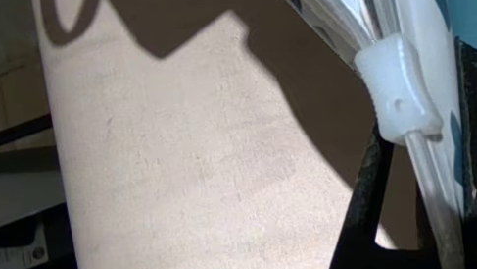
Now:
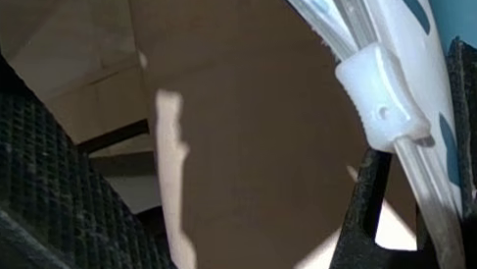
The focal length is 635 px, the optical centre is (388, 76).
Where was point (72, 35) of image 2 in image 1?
out of view
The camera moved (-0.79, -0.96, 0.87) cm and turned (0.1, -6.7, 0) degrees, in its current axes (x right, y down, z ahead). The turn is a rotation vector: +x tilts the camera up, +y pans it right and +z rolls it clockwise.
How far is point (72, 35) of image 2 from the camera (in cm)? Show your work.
Same point in image 1: out of view, so can't triangulate
Estimated depth ~ 121.4 cm
